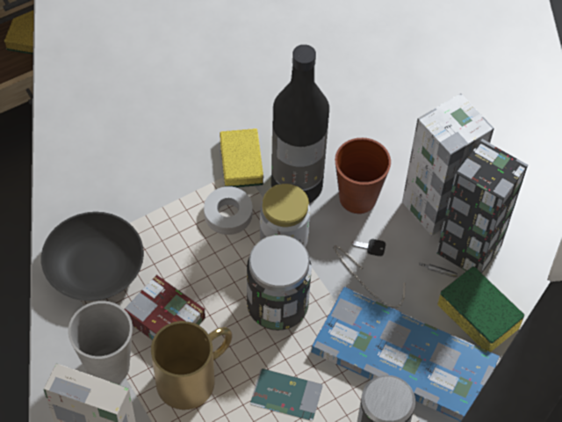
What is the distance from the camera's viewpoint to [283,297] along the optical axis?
168.2cm

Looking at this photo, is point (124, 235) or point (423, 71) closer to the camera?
point (124, 235)

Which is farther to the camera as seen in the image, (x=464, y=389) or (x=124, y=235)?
(x=124, y=235)

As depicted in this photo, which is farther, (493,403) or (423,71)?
(423,71)

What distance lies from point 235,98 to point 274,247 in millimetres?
359

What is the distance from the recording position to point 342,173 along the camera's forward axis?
1.789 m

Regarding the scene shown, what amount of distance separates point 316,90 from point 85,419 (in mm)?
512

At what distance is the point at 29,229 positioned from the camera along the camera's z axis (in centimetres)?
254.1

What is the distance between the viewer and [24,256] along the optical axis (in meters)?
2.509

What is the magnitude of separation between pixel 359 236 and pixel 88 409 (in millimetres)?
506

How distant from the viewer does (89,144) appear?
75.68 inches

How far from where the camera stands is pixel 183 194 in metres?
1.880

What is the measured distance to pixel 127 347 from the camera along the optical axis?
5.398ft

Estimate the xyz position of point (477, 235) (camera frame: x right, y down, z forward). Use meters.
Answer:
(0.261, 0.032, 1.736)

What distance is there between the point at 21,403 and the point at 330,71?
85.5 cm

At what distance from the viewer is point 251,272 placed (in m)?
1.679

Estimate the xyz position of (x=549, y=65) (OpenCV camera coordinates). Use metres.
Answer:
(0.415, -0.225, 2.017)
